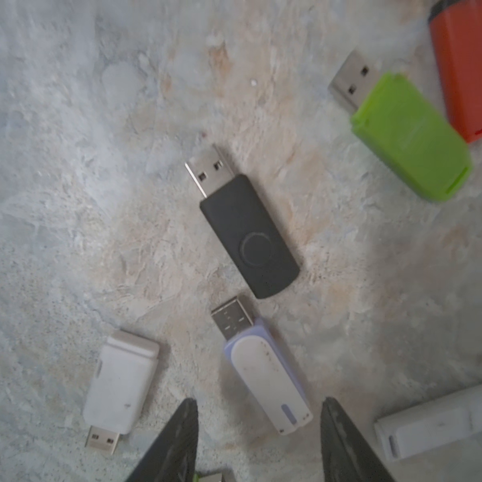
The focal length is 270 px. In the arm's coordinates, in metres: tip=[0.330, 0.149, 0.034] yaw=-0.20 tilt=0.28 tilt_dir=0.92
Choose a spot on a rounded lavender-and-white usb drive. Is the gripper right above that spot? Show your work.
Rounded lavender-and-white usb drive: at (267, 372)
Spot straight below the gripper: (254, 379)
Error right in the picture: about 0.005 m
Error up in the picture: about 0.003 m
Picture right, in the arm's axes = (cos(yaw), sin(yaw)) = (cos(-0.20), sin(-0.20)) = (0.980, -0.199)
Picture up, in the arm's axes = (-sin(yaw), cos(yaw)) = (0.199, 0.980)
Move = error right * picture right + error up * picture up = 0.005 * (0.980, -0.199) + 0.003 * (0.199, 0.980) = (0.005, 0.002) m
New position = tip + move = (0.330, 0.149) + (0.005, 0.002) = (0.335, 0.151) m
Length of the move = sqrt(0.005^2 + 0.002^2) = 0.005 m
Lined up (within 0.02 m)? 0.005 < 0.02, so yes
